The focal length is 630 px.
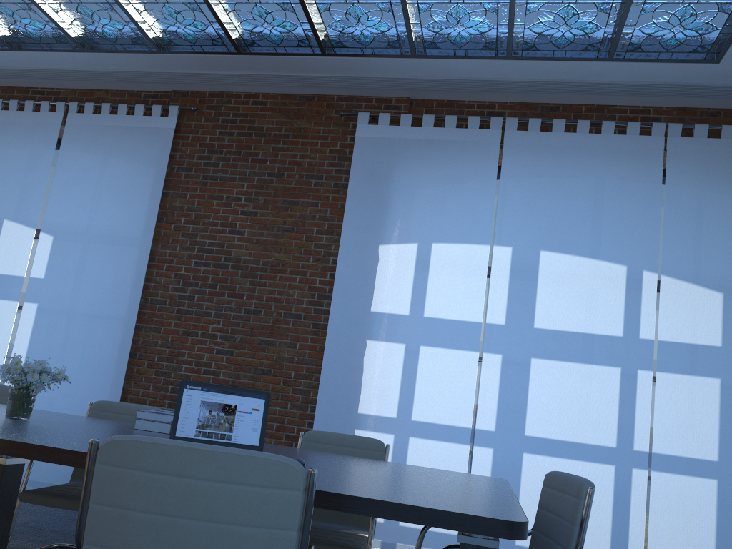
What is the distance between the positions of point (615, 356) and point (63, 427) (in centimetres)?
399

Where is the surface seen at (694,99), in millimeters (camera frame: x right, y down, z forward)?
(2749, -1680, 5301)

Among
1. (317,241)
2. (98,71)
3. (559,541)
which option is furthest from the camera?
(98,71)

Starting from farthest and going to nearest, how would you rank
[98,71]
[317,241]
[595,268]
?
[98,71], [317,241], [595,268]

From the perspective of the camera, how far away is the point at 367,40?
16.8ft

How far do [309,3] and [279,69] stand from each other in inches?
41.2

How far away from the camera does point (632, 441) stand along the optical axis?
4.88 metres

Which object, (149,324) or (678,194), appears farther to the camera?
(149,324)

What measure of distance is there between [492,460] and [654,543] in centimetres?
130

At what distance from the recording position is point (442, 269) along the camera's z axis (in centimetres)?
542

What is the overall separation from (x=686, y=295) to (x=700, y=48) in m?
1.85

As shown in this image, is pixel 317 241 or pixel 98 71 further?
pixel 98 71

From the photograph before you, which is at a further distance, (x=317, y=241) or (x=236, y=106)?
(x=236, y=106)

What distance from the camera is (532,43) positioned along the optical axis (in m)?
4.87

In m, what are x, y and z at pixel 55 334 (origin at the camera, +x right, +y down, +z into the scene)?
(-2.93, 0.33, 5.97)

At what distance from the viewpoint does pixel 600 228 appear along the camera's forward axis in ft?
17.3

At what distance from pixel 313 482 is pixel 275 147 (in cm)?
496

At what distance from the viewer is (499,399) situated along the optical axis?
16.8 ft

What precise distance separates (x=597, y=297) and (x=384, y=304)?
1.75 metres

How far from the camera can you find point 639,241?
204 inches

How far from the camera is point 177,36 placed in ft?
17.9

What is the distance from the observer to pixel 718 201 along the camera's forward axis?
16.8 ft

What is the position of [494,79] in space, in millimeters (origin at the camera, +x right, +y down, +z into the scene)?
(1093, -1875, 5396)
